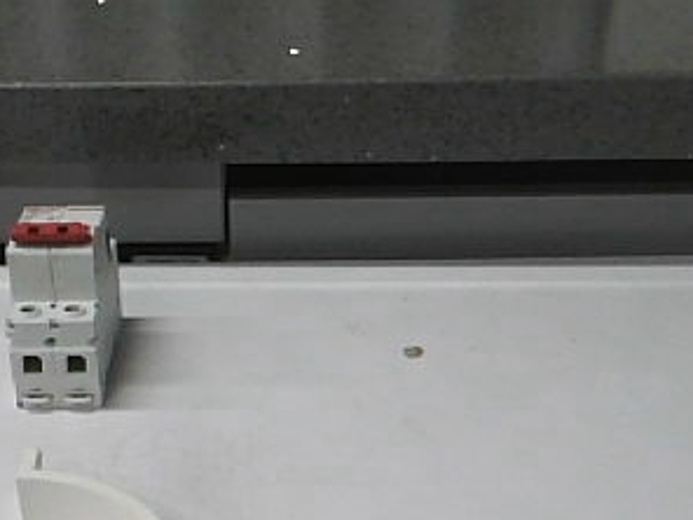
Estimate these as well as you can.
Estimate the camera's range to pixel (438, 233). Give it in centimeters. 58.5 centimeters
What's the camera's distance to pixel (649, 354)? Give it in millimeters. 512 millimeters
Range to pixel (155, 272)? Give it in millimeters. 575 millimeters
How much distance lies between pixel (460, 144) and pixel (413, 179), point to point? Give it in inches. 1.5 inches
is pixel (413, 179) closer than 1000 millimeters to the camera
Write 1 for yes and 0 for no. 1
